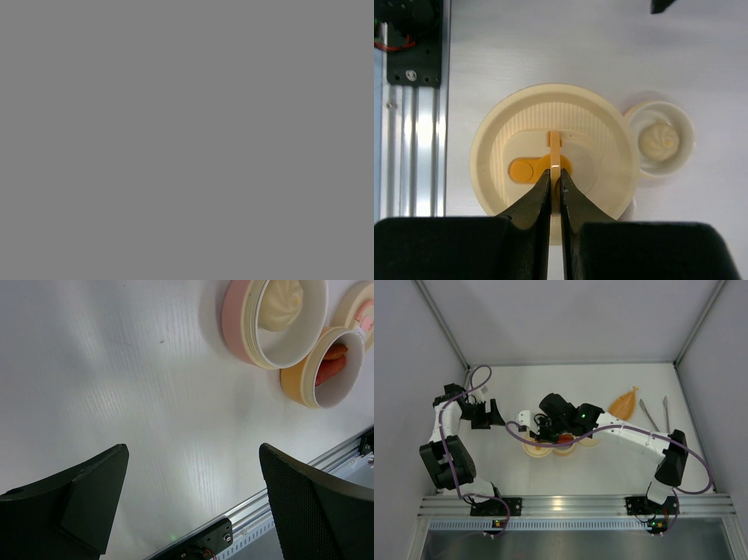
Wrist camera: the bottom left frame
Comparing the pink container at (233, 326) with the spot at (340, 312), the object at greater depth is the spot at (340, 312).
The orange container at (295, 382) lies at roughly 31.2 cm from the camera.
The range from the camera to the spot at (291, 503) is 10.0 cm.
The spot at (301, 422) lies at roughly 41.0 cm from the camera.
